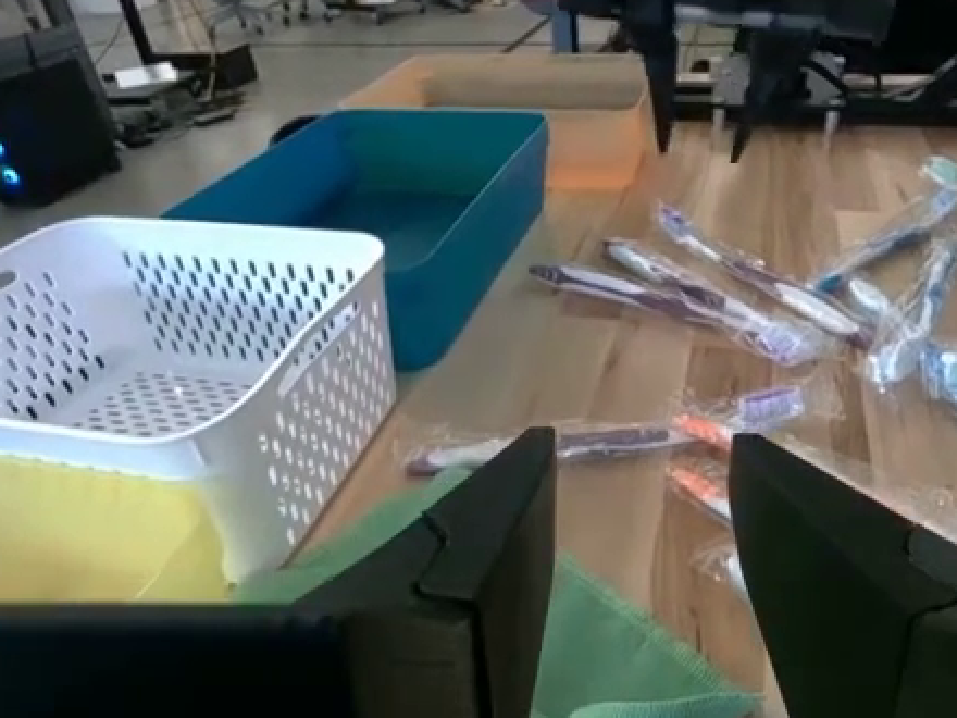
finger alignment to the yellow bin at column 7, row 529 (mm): left by 225, down by 96
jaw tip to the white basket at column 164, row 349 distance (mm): 377
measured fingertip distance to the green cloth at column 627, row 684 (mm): 156
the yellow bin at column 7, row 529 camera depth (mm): 261
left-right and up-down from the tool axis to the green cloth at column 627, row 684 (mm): right by 5, down by 130
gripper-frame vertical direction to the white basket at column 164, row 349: down
